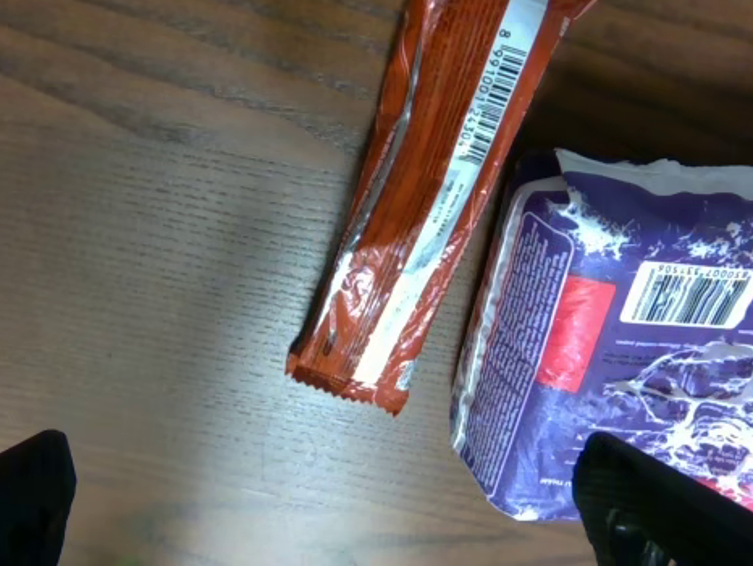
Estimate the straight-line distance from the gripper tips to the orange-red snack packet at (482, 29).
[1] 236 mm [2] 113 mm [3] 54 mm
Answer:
2
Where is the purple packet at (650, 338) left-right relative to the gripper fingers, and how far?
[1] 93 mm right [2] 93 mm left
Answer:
1
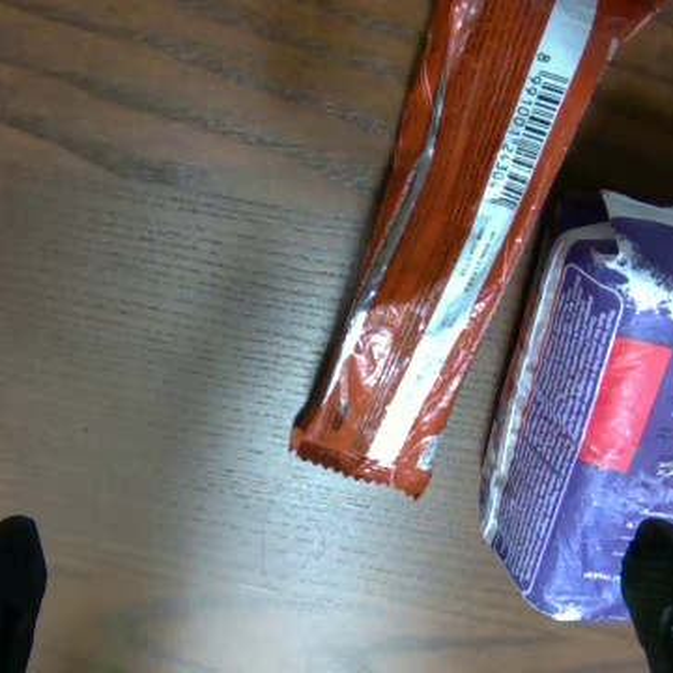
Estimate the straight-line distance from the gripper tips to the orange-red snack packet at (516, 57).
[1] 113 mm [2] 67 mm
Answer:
1
